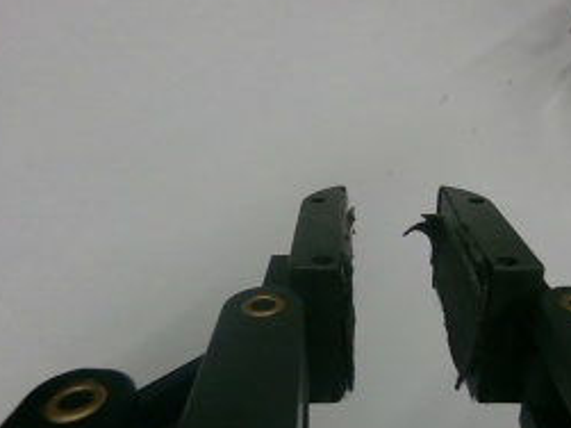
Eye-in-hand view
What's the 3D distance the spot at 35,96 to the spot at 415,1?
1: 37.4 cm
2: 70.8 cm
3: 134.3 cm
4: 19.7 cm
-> 4
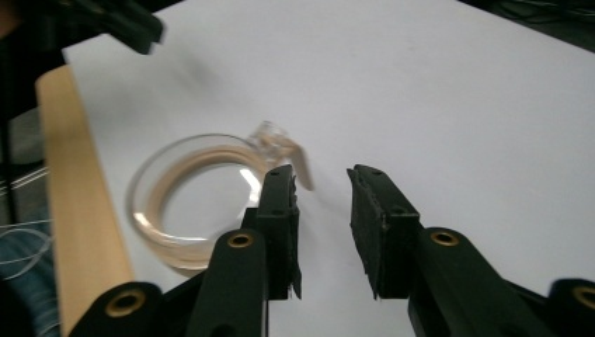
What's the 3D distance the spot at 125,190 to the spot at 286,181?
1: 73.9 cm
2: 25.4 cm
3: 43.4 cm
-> 2
